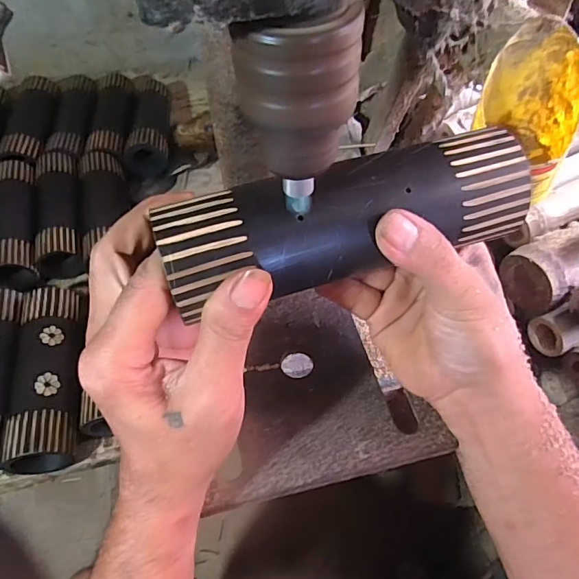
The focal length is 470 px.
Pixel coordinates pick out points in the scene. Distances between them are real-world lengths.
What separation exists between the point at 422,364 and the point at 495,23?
1.147ft

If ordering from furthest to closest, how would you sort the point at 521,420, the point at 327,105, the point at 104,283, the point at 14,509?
the point at 14,509
the point at 521,420
the point at 104,283
the point at 327,105

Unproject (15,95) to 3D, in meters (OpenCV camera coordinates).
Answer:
(-0.419, -0.298, 0.716)

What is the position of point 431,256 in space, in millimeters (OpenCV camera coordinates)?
(64, -15, 210)

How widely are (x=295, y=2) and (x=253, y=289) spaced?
4.26 inches

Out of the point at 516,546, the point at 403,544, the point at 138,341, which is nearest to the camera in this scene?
the point at 138,341

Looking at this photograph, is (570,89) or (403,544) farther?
(403,544)

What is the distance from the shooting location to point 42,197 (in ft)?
1.91

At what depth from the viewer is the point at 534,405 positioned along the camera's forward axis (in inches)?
9.87

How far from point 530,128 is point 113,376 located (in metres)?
0.48

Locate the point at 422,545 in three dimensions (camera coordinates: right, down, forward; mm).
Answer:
(223, 429, 786)

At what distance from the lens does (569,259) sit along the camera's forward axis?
51.9 cm

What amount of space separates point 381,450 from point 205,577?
28.58 inches

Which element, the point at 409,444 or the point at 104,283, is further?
the point at 409,444

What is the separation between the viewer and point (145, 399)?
20.2 centimetres

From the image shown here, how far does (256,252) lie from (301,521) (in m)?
0.81

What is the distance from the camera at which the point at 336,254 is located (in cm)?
21.3

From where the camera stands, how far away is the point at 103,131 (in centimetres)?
65.3

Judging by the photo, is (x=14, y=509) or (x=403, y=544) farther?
(x=14, y=509)

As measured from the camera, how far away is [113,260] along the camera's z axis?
224 mm

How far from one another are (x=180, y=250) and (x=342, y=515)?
0.80 metres

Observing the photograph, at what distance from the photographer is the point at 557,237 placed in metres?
0.54

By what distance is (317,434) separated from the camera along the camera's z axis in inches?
11.28
